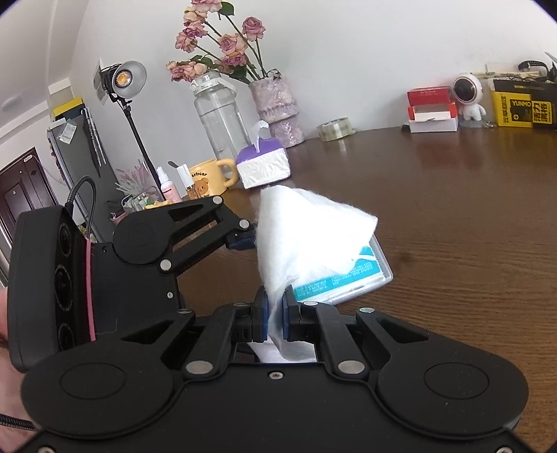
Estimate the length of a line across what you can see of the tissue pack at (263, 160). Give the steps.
Physical span ≈ 9.6 cm
Edge pixels: (237, 167), (286, 154)
Span in the image = √((286 - 237)² + (167 - 154)²) = 51 px
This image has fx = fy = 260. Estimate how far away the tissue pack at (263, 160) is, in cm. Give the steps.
Depth = focal length · physical span / span in the image = 260 · 9.6 / 51 = 48.9 cm
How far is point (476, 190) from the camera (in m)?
0.236
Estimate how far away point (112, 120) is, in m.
1.666
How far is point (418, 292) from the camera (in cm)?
16.5
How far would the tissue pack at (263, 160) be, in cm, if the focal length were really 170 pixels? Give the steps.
Depth = focal length · physical span / span in the image = 170 · 9.6 / 51 = 32.0 cm
